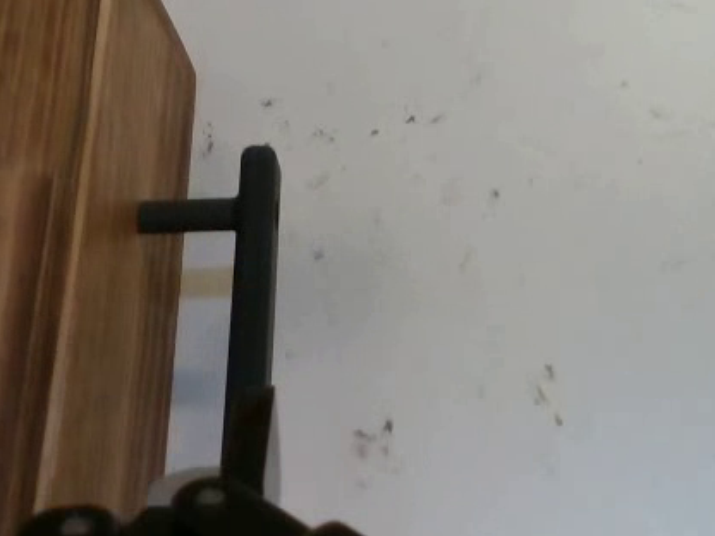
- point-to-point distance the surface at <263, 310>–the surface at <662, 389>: 16.4 cm
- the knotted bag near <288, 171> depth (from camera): no knotted bag visible
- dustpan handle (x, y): not in frame
